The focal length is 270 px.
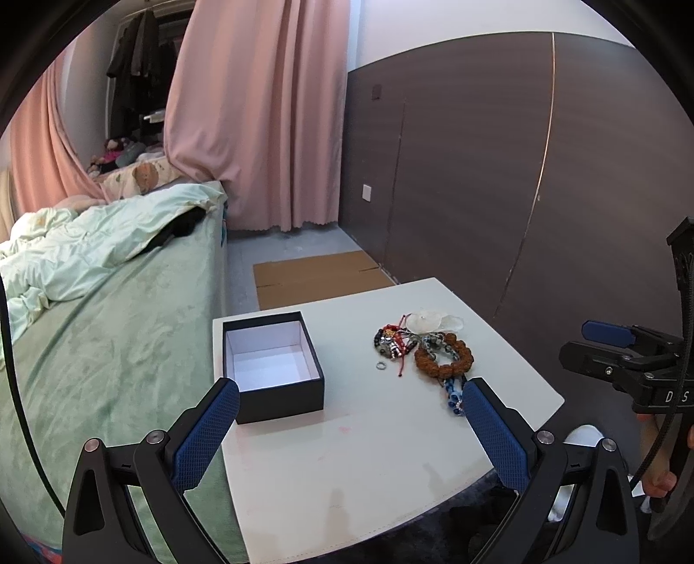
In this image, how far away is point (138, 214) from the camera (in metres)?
0.684

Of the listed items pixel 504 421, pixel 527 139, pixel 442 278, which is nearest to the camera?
pixel 504 421

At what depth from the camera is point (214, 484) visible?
0.655 ft

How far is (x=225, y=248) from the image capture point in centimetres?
111.3

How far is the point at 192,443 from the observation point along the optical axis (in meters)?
0.064

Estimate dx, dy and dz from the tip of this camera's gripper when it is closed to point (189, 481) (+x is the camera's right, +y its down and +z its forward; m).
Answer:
(-0.049, 0.020, -0.073)

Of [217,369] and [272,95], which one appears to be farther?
[272,95]

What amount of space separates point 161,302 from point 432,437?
20.03 inches

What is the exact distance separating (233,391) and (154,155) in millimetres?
1975

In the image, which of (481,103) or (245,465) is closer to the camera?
(245,465)

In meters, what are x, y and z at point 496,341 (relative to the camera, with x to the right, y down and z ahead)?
(0.246, 0.065, 0.395)

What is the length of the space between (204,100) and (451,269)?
158.5 centimetres

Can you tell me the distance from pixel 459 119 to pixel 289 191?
1137mm

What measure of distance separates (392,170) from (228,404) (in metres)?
1.325

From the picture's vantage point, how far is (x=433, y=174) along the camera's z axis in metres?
0.937

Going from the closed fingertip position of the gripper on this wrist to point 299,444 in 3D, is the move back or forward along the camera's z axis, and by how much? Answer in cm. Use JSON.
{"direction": "forward", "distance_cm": 12.2}

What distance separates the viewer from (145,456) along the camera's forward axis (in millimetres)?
50

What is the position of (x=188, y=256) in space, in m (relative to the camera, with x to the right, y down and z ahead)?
(-0.410, -0.117, 0.585)

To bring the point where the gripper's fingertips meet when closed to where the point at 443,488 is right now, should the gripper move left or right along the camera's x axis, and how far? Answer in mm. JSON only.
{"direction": "right", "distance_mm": 97}

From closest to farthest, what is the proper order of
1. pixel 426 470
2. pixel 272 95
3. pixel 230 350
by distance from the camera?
1. pixel 426 470
2. pixel 230 350
3. pixel 272 95

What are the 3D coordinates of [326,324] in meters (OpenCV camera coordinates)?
(-0.035, 0.035, 0.417)

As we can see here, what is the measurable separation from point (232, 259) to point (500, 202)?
1.417m

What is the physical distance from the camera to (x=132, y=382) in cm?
27.2

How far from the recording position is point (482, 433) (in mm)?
81

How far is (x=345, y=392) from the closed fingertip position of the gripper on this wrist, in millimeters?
199

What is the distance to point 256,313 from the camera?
0.421 meters
